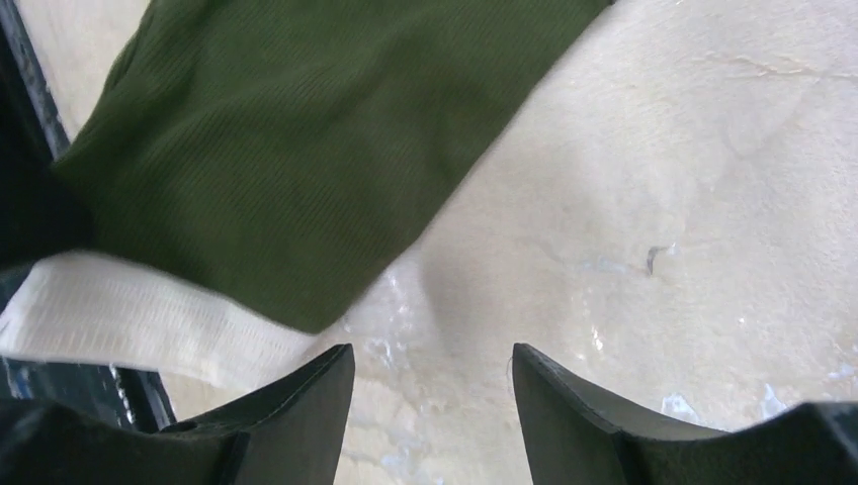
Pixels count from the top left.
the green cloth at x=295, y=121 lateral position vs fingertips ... left: 5.4 cm
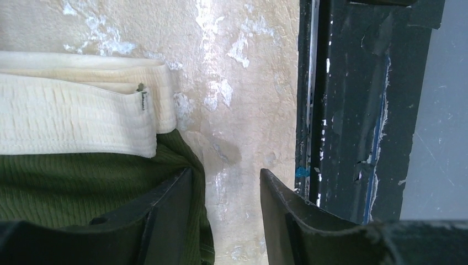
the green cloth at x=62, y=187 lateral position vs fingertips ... left: 8.1 cm
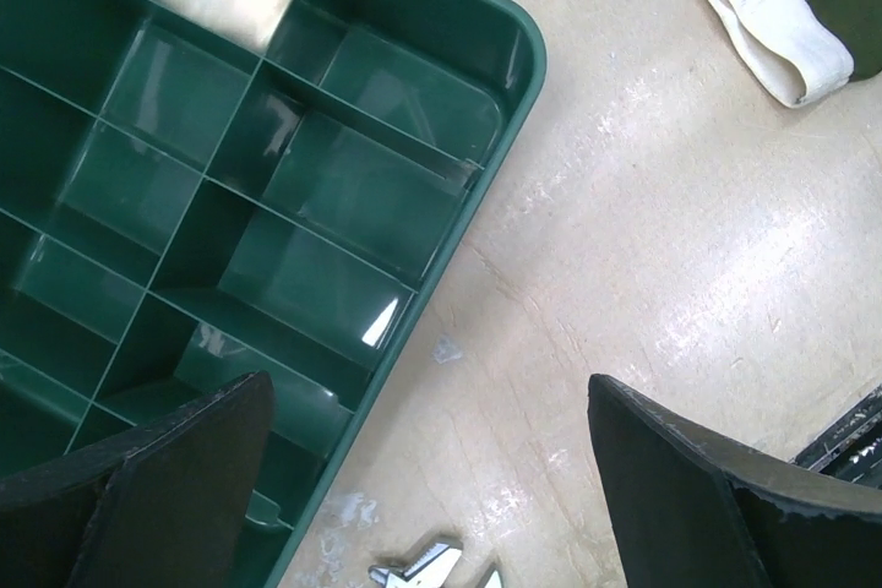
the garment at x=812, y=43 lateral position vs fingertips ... right: 20.4 cm
